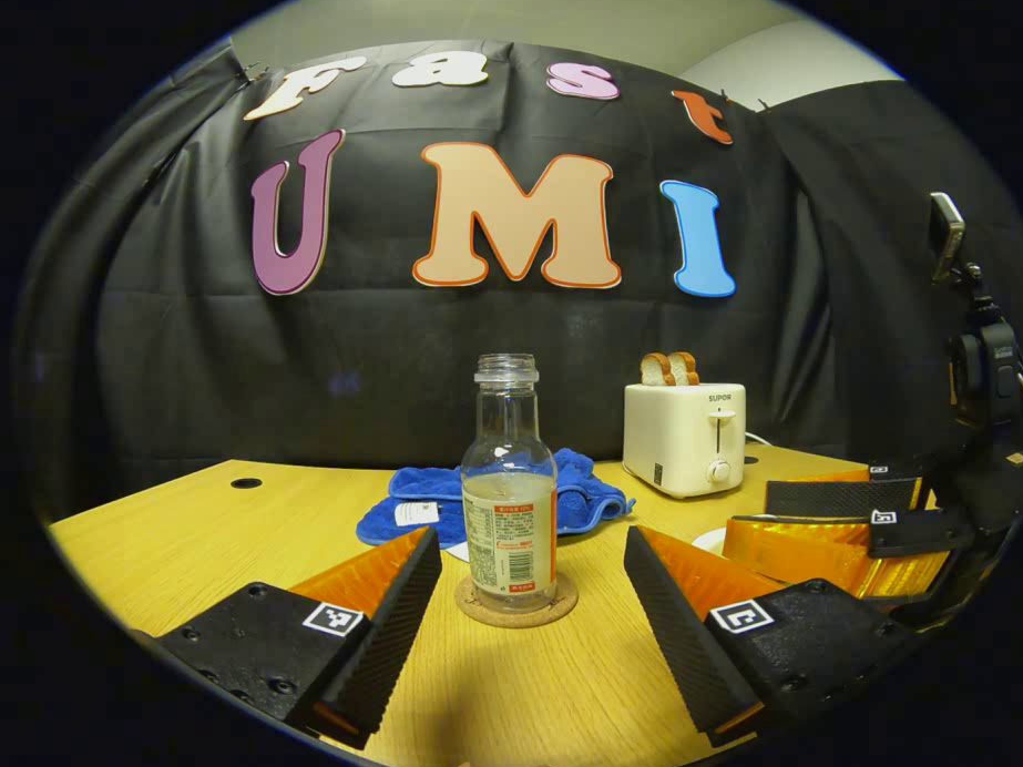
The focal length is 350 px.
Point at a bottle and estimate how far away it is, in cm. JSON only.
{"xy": [510, 466], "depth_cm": 18.4}
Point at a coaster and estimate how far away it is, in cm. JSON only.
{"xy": [510, 621], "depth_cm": 17.5}
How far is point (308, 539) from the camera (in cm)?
26.5
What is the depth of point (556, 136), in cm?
52.4
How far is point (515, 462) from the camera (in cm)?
18.6
